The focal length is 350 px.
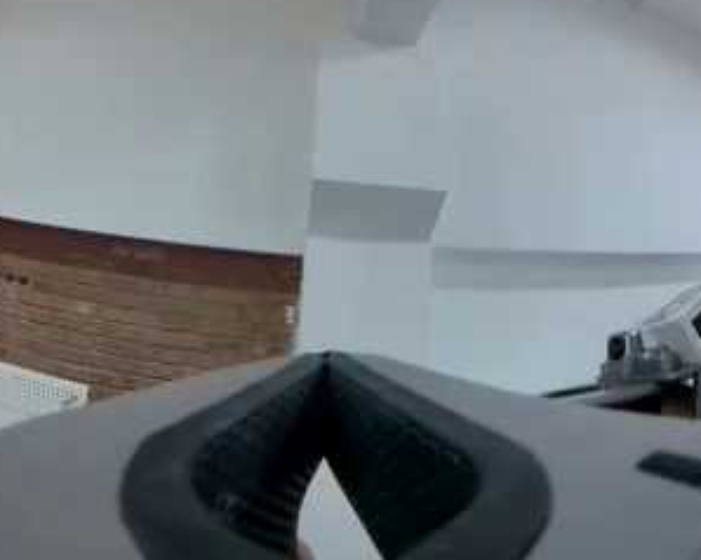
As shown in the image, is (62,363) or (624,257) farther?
(624,257)

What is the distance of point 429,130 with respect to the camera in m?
1.022

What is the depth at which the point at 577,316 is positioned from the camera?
1505 mm

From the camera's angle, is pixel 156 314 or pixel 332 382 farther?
pixel 156 314

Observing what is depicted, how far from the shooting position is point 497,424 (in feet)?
0.245

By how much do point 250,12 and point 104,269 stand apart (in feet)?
3.884

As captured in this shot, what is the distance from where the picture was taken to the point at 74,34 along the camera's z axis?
0.974 metres

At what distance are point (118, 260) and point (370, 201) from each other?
3.095 ft

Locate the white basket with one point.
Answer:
[8, 398]

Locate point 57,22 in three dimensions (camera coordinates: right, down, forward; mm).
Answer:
(-1271, -1024, 952)

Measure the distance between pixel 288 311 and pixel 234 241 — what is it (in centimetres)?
33.2

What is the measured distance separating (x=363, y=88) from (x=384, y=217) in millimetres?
416

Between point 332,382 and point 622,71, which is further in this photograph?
point 622,71

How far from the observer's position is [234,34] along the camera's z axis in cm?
111.8

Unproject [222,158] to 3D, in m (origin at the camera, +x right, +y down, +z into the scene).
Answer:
(-0.443, -0.404, 1.114)

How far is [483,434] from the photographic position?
0.072m

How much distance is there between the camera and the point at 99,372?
45.48 inches

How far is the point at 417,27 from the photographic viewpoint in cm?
94.4
